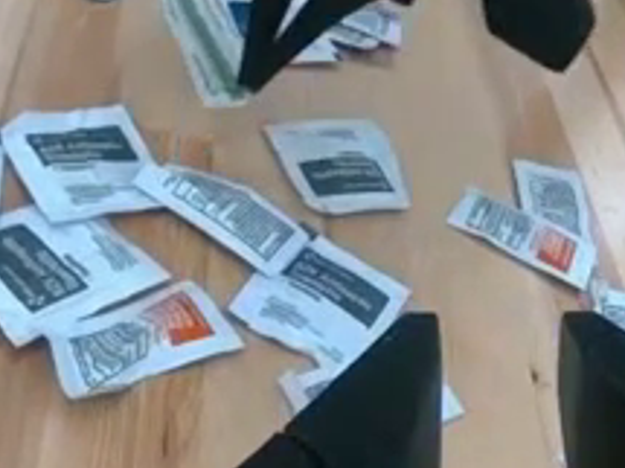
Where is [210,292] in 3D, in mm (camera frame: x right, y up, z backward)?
(-33, -19, -325)

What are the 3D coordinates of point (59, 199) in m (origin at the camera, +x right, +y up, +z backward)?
(-0.084, 0.012, -0.331)

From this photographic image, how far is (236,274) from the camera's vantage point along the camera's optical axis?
33.3 cm

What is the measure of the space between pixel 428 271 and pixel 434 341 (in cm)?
26.8

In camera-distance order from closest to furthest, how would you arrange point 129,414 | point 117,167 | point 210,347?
point 129,414
point 210,347
point 117,167

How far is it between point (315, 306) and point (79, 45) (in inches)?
6.21

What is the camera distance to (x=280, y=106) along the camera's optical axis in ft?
1.348

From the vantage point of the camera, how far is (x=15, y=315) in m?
0.294

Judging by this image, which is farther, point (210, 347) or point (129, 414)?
point (210, 347)

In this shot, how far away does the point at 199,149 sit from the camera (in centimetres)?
37.6

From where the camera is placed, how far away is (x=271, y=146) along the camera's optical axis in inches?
15.33

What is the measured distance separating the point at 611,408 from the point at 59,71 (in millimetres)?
336

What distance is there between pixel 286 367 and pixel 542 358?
10.1 centimetres

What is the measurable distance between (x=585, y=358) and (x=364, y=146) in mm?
320

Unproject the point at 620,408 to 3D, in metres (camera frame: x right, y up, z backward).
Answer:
(0.027, -0.015, -0.081)

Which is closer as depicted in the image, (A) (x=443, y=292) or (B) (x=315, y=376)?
(B) (x=315, y=376)

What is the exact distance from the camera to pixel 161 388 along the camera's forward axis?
293mm

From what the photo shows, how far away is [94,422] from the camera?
10.98 inches

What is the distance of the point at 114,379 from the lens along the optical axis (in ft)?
0.945

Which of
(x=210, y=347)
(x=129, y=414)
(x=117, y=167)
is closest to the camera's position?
(x=129, y=414)

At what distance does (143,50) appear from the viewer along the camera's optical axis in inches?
16.10
